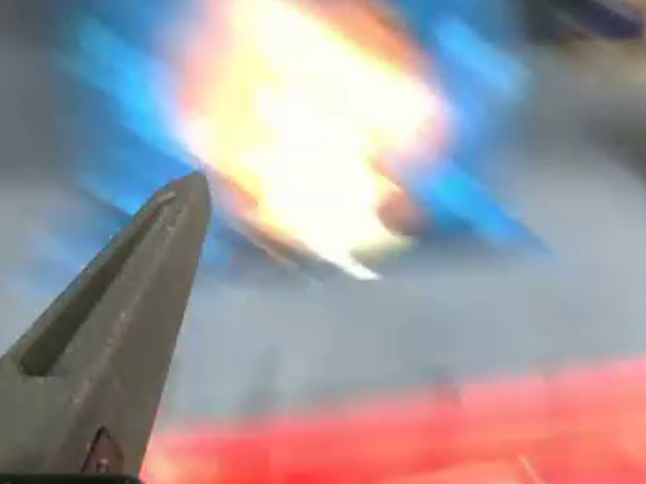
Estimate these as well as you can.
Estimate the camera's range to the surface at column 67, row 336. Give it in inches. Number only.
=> 3.4
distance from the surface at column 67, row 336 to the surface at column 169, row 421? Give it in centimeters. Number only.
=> 16.1
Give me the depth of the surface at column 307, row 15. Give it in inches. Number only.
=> 9.0
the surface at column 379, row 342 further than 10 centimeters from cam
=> Yes.
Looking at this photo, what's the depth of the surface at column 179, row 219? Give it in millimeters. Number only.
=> 108
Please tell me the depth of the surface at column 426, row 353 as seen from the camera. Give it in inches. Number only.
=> 10.2
